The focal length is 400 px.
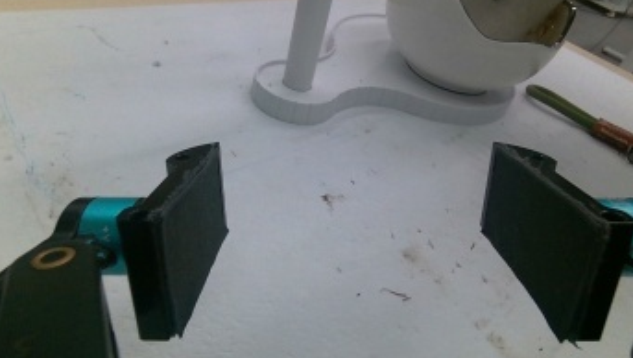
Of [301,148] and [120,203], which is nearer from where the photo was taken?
[120,203]

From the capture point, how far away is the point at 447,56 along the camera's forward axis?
0.909 ft

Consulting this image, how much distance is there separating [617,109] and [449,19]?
0.269m

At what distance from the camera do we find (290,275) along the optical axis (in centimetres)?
17.5

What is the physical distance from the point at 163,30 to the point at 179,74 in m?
0.067

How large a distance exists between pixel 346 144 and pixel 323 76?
2.43 inches

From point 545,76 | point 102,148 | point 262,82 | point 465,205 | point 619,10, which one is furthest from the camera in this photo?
point 619,10

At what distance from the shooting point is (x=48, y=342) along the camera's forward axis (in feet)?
0.167

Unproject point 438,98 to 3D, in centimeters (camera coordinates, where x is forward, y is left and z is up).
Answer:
(29.8, -9.1, 6.0)

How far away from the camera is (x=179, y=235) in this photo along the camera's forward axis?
8.0 centimetres

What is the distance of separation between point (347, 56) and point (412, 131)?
87 mm

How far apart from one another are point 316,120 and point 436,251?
0.112 meters

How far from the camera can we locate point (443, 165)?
262mm

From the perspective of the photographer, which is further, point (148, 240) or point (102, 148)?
point (102, 148)

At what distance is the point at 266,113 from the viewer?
0.258 m

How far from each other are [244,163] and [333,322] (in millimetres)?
99

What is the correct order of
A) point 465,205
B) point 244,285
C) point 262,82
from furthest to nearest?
point 262,82 → point 465,205 → point 244,285

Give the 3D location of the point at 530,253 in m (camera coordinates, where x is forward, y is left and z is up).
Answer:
(0.091, -0.049, -0.017)

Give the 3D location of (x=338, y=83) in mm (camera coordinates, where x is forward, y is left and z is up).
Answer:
(282, -16, 67)

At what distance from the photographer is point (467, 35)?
0.259 meters

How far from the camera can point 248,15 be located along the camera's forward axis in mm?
366

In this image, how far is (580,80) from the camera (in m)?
0.446

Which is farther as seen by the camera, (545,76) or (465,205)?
(545,76)
